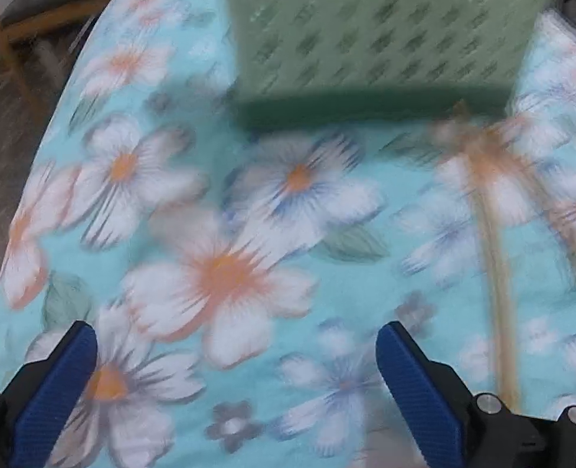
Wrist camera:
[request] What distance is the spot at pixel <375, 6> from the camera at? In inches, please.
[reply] 5.3in.
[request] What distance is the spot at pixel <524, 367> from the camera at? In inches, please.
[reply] 4.5in.
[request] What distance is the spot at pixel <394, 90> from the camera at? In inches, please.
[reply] 6.9in.
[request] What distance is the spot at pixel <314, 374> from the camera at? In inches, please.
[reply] 4.6in.
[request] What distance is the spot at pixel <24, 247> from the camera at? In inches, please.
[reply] 5.2in.
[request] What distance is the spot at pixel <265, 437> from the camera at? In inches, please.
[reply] 4.1in.
